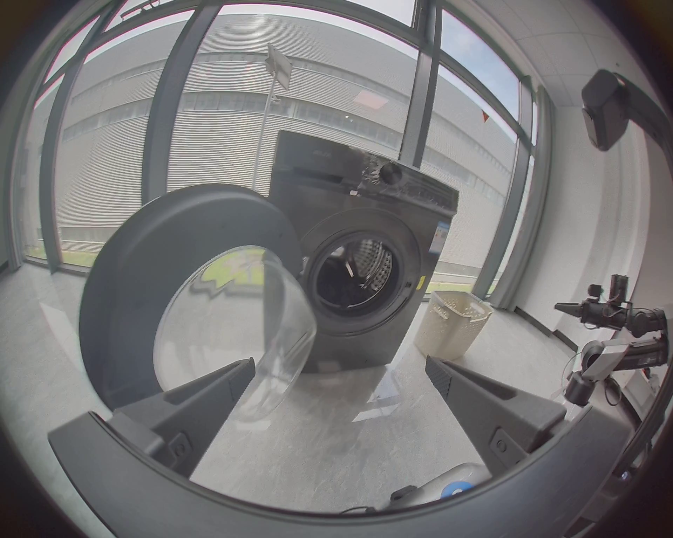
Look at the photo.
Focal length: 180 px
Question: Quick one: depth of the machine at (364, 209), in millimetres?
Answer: It's roughly 468 mm from the lens.

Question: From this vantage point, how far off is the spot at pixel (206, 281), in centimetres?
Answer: Depth: 19.0 cm.

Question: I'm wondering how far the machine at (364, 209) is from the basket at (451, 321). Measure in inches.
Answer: 27.6 in or so.

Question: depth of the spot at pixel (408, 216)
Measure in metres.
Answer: Depth: 0.507 m.

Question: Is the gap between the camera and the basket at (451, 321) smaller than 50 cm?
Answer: no

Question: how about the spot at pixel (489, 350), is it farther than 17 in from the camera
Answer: yes

